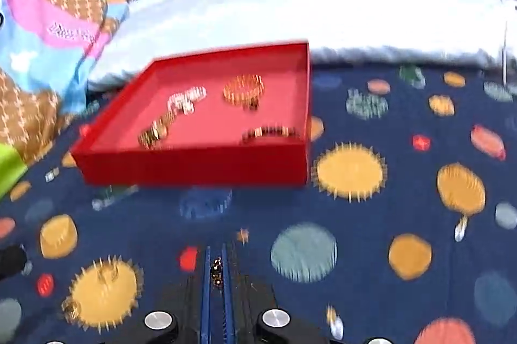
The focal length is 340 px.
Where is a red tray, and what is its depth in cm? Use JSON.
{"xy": [203, 151], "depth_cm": 28.5}
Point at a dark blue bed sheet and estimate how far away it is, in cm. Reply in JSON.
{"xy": [471, 317], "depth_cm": 15.8}
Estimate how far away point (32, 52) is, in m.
0.558
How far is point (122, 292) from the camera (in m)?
0.247
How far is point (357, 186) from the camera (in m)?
0.272
